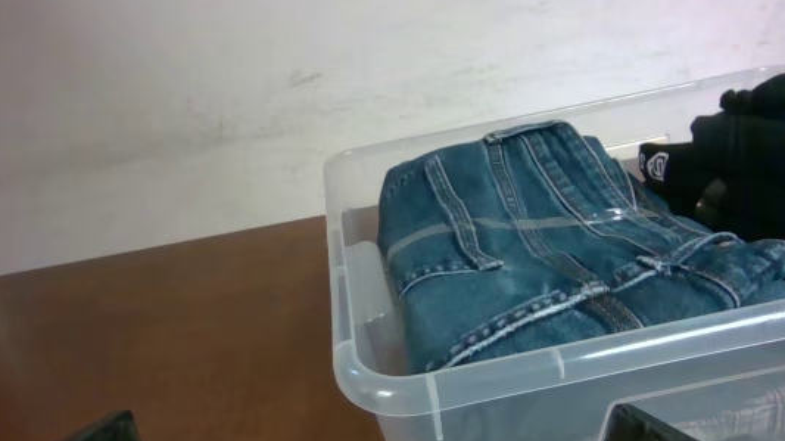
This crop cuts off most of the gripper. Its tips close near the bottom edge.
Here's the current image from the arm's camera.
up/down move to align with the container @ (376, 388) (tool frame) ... down: 5.4 centimetres
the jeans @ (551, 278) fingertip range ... 16.9 centimetres
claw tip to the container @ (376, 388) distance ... 9.4 centimetres
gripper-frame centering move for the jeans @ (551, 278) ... right: 8.7 centimetres, down: 3.9 centimetres
